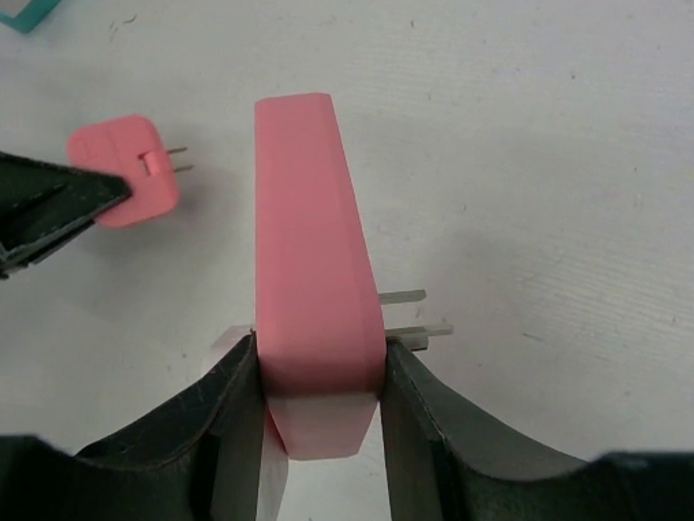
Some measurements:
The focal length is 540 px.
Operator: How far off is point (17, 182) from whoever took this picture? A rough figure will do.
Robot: 30 centimetres
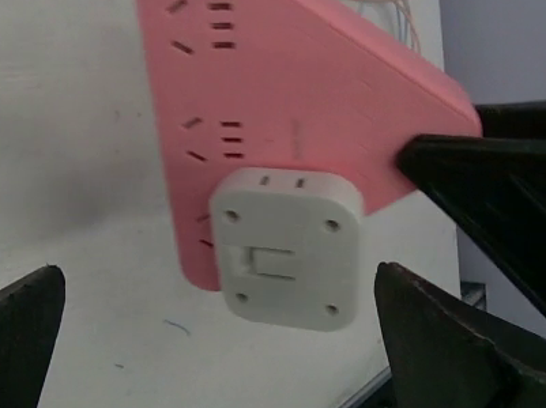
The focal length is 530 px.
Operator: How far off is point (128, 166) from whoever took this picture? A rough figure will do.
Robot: 30 centimetres
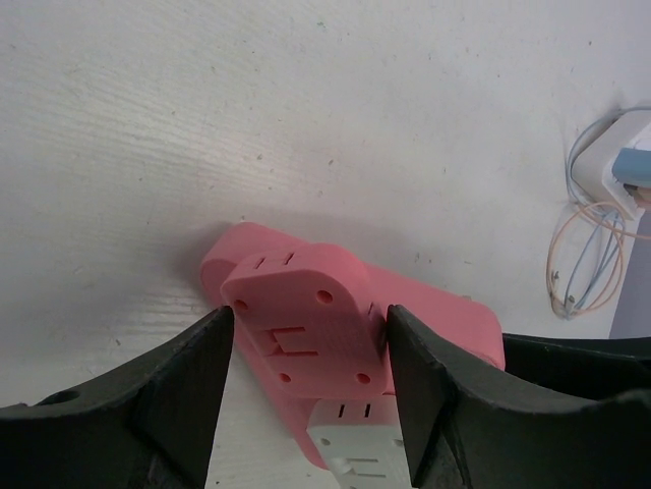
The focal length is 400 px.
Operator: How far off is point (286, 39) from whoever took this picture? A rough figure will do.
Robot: 19 centimetres
